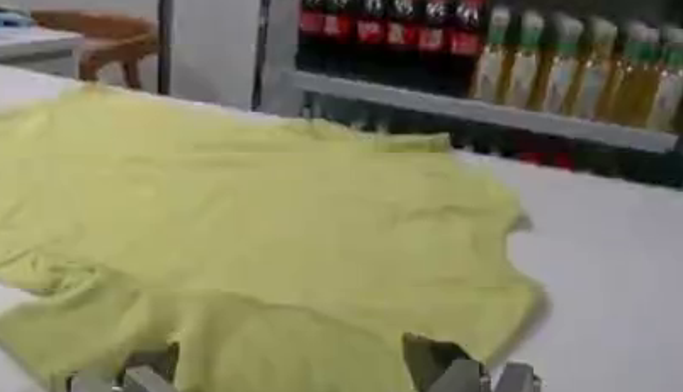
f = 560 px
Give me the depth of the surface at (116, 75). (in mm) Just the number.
2079
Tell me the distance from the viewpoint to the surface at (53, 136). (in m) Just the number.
0.507
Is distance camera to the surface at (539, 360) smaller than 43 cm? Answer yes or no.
yes
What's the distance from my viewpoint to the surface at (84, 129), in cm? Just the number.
54.1
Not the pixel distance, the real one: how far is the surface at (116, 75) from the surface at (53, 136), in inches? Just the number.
67.8
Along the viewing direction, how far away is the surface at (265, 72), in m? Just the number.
1.349
